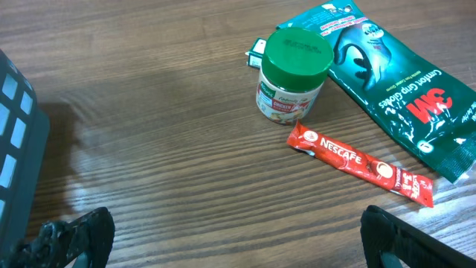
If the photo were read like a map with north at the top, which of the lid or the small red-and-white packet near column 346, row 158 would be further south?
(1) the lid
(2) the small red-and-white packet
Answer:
2
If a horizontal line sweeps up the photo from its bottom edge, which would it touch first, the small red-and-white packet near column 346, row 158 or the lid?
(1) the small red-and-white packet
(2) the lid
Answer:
1
